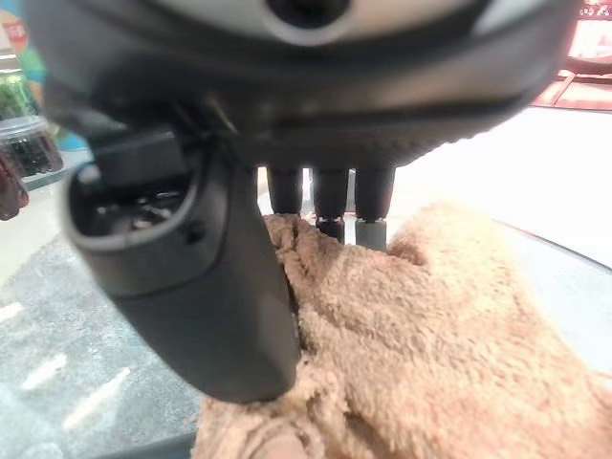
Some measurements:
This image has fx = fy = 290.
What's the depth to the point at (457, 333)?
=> 77 millimetres.
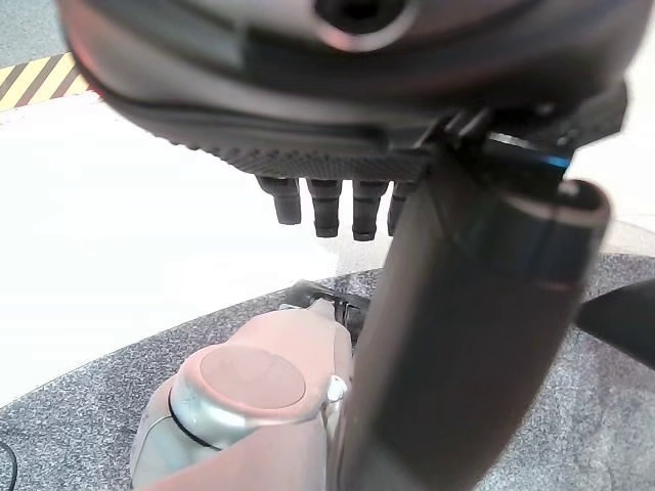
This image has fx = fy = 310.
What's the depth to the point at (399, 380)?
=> 71 millimetres.
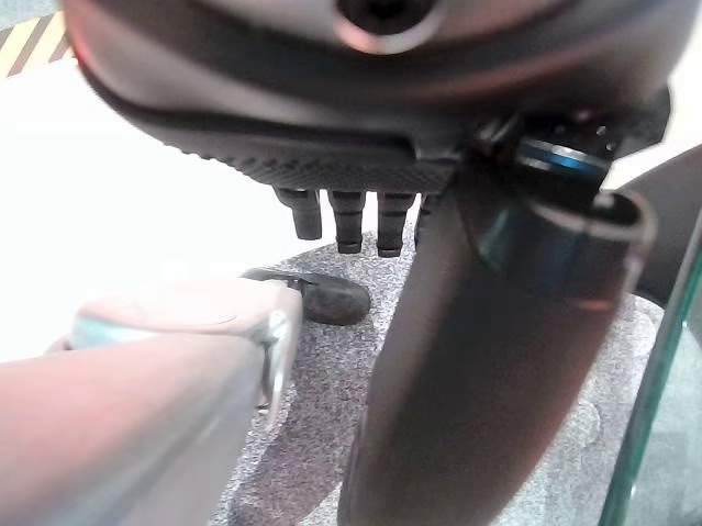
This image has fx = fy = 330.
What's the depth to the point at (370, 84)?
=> 49 millimetres.
